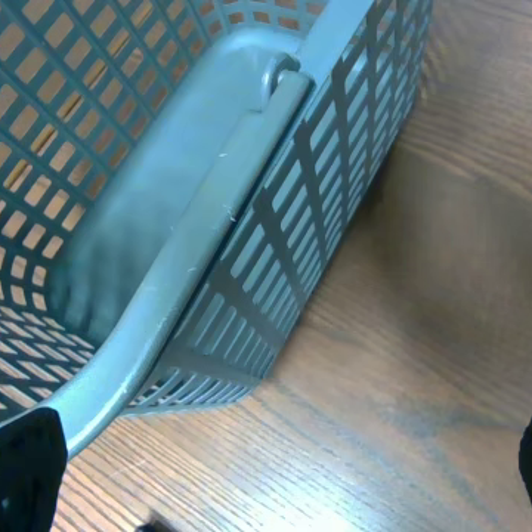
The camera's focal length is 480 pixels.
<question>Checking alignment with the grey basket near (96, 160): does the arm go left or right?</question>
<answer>left</answer>
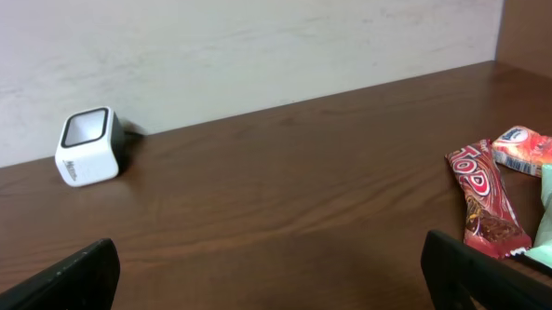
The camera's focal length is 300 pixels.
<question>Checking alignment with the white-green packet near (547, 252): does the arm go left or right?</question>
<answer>right</answer>
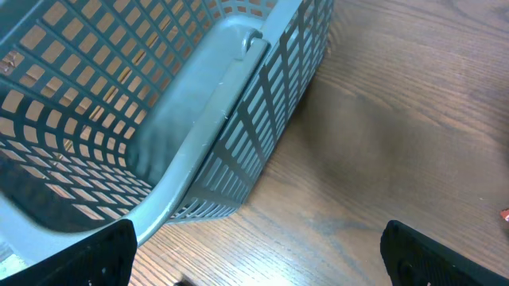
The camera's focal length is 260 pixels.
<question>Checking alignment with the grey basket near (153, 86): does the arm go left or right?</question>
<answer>left</answer>
